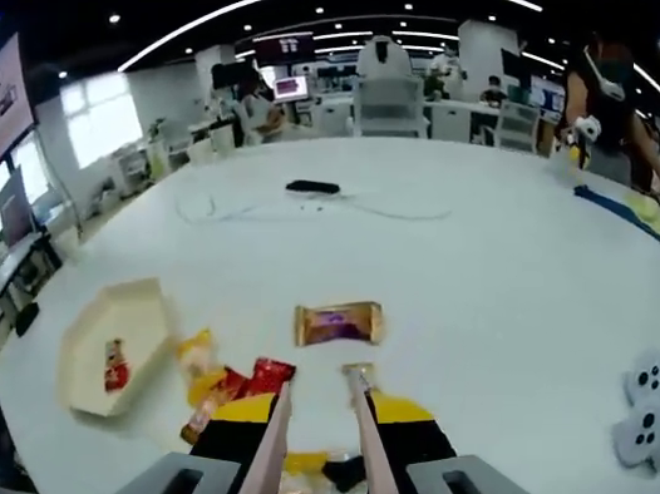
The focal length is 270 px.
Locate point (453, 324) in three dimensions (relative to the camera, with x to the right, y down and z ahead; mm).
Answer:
(124, 74, 236)

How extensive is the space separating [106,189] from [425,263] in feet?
16.946

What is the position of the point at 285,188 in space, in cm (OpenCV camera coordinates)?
(-9.5, -12.6, 55.7)

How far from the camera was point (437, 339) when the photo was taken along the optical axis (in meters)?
0.225

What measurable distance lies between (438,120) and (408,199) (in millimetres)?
2247

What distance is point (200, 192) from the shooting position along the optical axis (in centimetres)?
63.6

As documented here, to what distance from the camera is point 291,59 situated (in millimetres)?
2216

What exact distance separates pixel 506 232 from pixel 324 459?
39.5cm

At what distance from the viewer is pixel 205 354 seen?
0.214 meters

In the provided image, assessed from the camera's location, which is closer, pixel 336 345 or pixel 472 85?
pixel 336 345

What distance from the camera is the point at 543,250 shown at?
31.2 centimetres

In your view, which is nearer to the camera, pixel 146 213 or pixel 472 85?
pixel 146 213

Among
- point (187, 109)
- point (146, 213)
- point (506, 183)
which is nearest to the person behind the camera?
point (506, 183)

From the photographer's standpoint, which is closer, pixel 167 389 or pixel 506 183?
pixel 167 389

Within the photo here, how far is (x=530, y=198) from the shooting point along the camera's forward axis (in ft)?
1.486

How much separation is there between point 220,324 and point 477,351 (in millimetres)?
266

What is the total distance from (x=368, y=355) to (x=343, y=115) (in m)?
2.552

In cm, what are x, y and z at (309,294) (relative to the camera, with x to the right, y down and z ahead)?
(-2.3, 5.2, 29.2)

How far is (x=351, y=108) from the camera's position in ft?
7.621

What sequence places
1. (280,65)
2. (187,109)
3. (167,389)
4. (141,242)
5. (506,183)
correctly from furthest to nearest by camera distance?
(187,109) > (280,65) > (506,183) > (141,242) > (167,389)

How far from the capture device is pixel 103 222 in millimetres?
2867

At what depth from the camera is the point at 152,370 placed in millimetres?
200

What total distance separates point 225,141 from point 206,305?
0.745 meters
